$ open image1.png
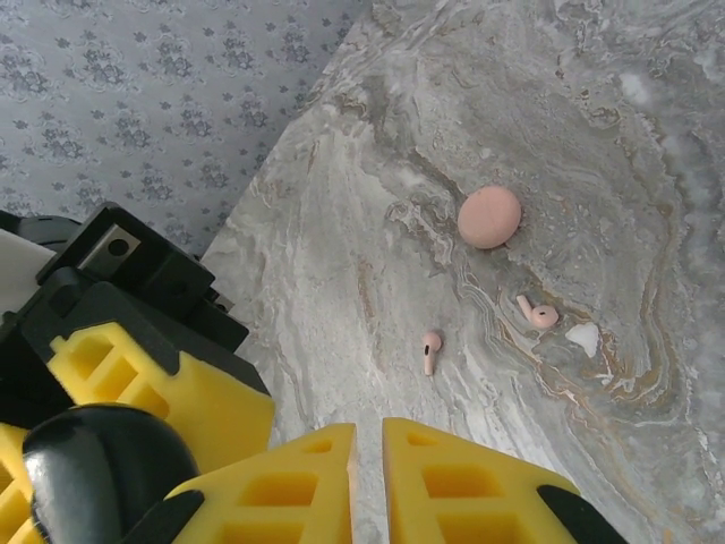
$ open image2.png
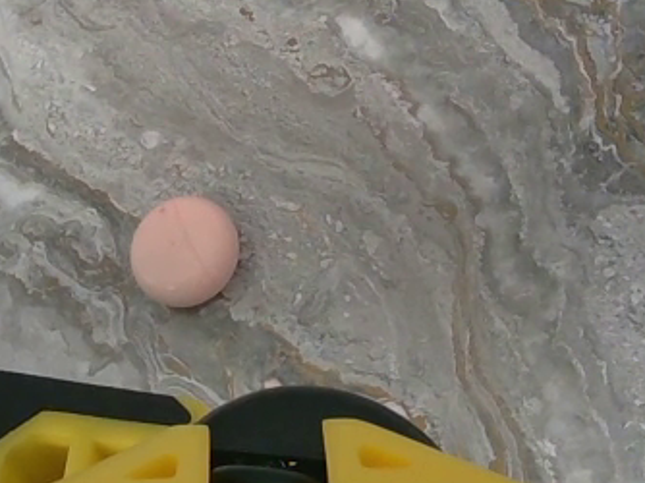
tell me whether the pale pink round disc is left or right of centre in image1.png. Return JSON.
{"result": "right"}
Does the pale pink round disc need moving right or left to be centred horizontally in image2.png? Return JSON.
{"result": "right"}
